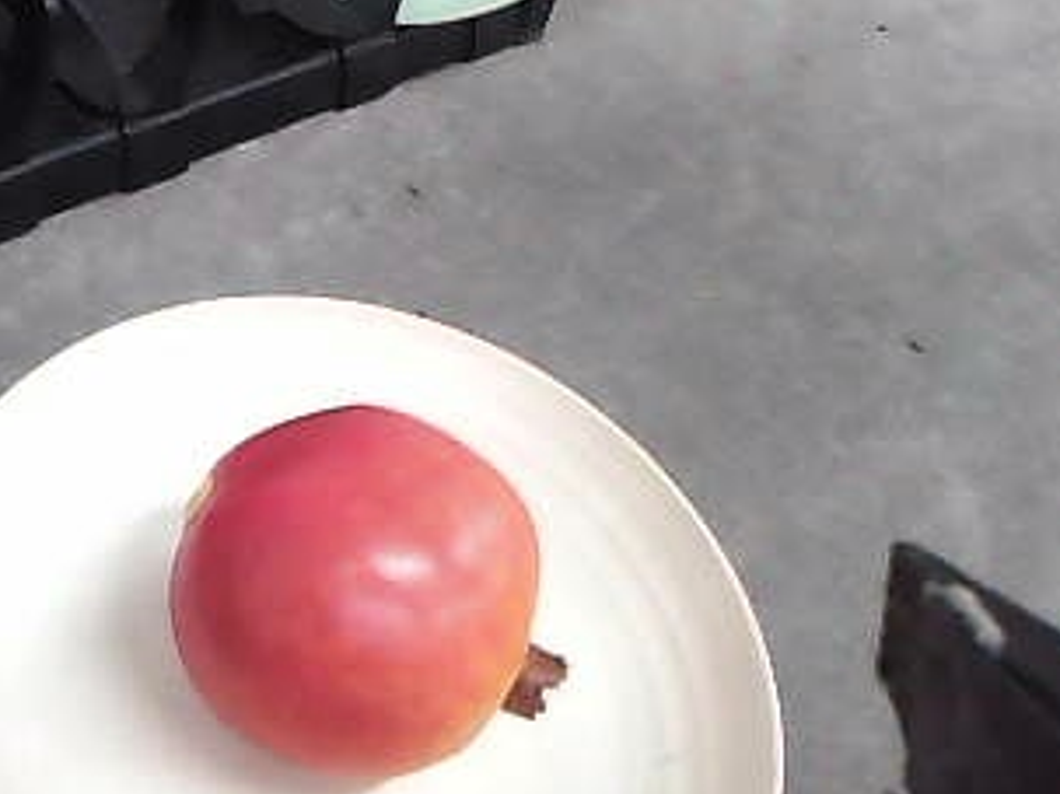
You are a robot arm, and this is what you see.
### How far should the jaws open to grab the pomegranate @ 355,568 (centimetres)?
approx. 7.8 cm

